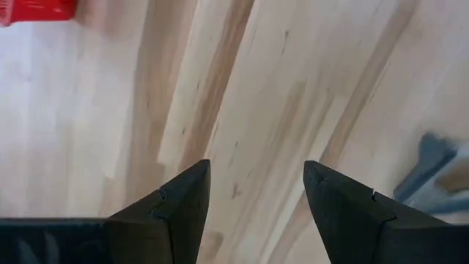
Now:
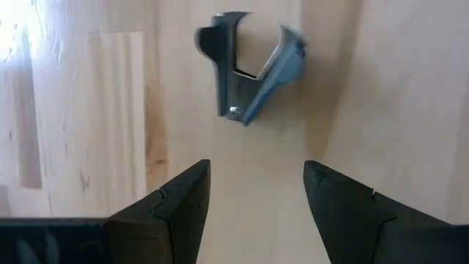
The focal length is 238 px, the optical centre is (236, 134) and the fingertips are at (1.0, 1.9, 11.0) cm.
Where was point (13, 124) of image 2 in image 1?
[190, 123]
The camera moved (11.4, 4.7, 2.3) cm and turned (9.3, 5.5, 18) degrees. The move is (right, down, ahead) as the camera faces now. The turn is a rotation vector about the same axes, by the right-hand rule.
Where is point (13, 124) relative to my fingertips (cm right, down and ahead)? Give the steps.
Match in image 1: (190, 123)
Lens distortion: small
Without the rotation = (190, 123) rotated by (-9.3, -5.5, -18) degrees = (170, 180)
Parallax in x = 170 - 13 = 157 px
Pixels from centre = 170 - 236 = -66 px
Depth = (focal length * move right - pixels from centre * move ahead) / parallax = (238 * 11.4 - (-66) * 2.3) / 157 = (2713.2 - (-151.8)) / 157 = 2865 / 157 = 18.2 cm
Right of the camera ≈ -17.3 cm
Down from the camera ≈ -0.8 cm
Offset = (right, down, depth) - fingertips = (-17.3, -0.8, 18.2) - (1.0, 1.9, 11.0) = (-18.3, -2.7, 7.2) cm
Between the fingers? no
